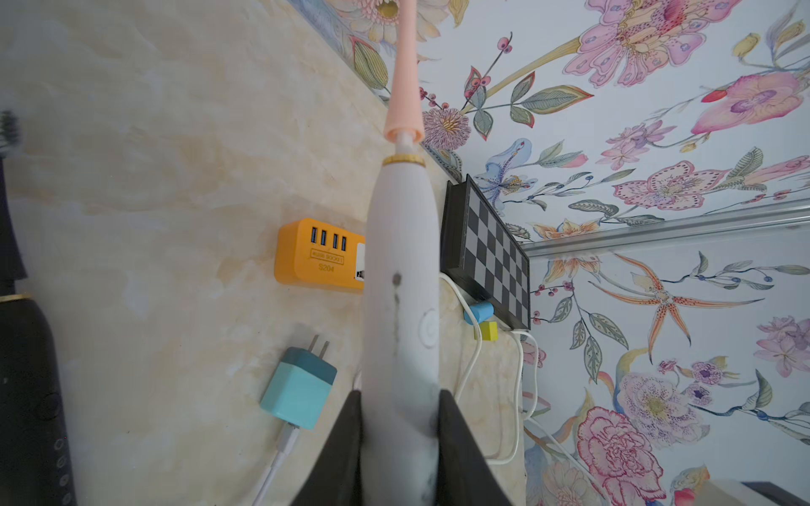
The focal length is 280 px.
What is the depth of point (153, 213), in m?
0.176
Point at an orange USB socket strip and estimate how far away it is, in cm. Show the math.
Pixel: (319, 254)
Opposite edges: (317, 287), (325, 223)
Size in pixels = √((325 - 317)² + (287 - 223)²) = 64 px
Real size ≈ 5.1 cm
Distance = focal length · real size / size in pixels = 280 · 5.1 / 64 = 22.3 cm
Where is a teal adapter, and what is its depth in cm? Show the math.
Pixel: (299, 388)
Opposite edges: (278, 367), (329, 391)
Size in pixels = √((329 - 278)² + (391 - 367)²) = 56 px
Real size ≈ 4.3 cm
Distance = focal length · real size / size in pixels = 280 · 4.3 / 56 = 21.5 cm
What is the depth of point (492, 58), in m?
0.342
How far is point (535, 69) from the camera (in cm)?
34.8
